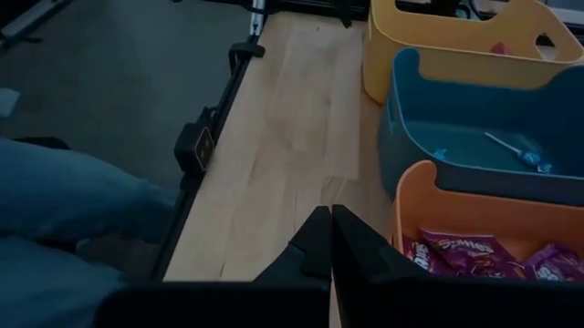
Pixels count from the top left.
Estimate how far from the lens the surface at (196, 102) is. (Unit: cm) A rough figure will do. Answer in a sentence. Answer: The surface at (196, 102) sits 159 centimeters from the camera.
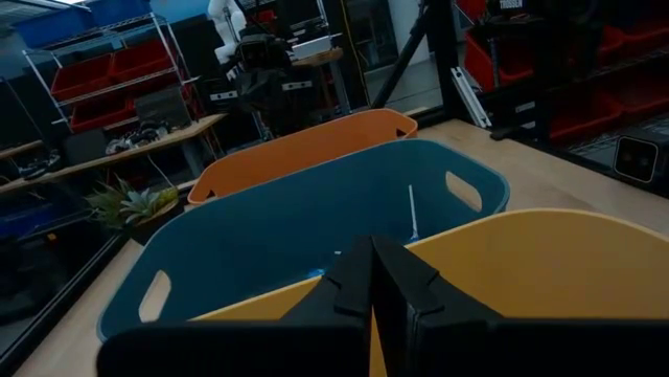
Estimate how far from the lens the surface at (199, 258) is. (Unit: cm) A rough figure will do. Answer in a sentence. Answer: The surface at (199, 258) sits 33 centimeters from the camera.
